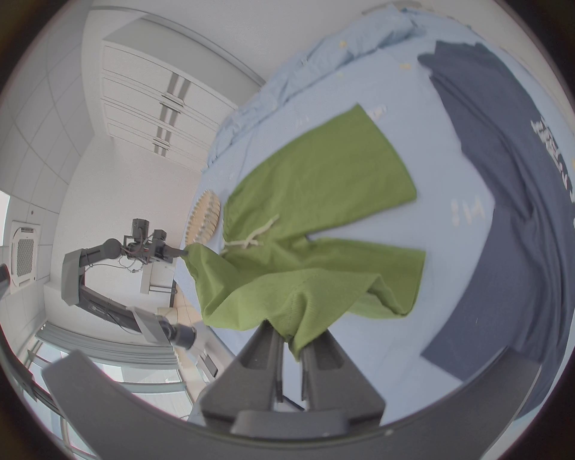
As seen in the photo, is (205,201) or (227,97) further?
(227,97)

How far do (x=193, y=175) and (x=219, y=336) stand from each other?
2.653 m

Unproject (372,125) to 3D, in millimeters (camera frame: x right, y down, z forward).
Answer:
(166, -201, 240)

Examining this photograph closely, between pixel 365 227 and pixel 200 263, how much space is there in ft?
1.124

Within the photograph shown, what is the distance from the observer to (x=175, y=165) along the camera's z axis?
6.794 ft

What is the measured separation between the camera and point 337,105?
32.2 cm

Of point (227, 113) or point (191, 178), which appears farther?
point (191, 178)

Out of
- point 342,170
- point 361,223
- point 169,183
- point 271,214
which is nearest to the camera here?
point 361,223

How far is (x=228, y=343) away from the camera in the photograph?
36.4 cm

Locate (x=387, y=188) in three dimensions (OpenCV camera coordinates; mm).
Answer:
(149, -62, 199)

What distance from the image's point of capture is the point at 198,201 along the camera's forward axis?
0.710 m

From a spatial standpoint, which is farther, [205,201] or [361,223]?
[205,201]

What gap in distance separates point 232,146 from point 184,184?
210.4cm

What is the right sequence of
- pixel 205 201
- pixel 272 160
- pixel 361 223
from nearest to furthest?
1. pixel 361 223
2. pixel 272 160
3. pixel 205 201

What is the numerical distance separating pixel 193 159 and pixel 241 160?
1.884m

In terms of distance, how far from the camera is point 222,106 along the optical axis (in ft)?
3.593

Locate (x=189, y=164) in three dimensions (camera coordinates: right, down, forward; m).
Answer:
(-1.500, -1.022, 2.052)

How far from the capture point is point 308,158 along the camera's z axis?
1.098 ft

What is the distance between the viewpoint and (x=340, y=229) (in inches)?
9.60

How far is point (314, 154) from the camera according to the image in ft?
1.068

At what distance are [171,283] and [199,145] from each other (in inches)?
112.41

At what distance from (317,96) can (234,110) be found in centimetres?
113.5

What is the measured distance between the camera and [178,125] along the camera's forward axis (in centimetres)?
128.0
